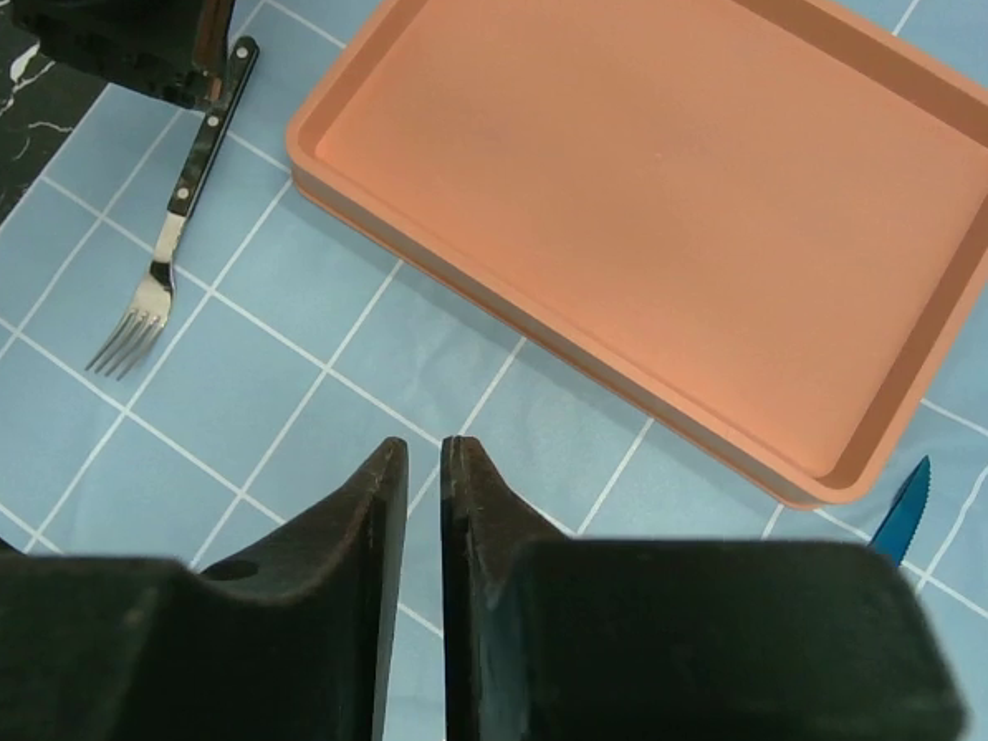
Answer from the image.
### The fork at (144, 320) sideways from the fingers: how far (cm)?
Compared with the fingertips, the fork at (144, 320) sits off to the side by 16.8 centimetres left.

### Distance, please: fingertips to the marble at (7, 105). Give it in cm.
The Euclidean distance from the gripper fingertips to the marble at (7, 105) is 40.0 centimetres.

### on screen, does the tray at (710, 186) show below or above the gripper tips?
The tray at (710, 186) appears above the gripper tips in the picture.

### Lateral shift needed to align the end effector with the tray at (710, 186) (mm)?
Seen from the wrist camera, the tray at (710, 186) is offset from the fingertips by 149 millimetres right.

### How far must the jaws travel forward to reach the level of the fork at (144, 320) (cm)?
To be level with the fork at (144, 320), the gripper must still advance 17.9 centimetres.

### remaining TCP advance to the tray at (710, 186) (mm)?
In the pointing direction, the distance still to close between the jaws and the tray at (710, 186) is 221 millimetres.

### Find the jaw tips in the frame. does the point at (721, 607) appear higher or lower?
In the frame, the point at (721, 607) appears lower than the jaw tips.

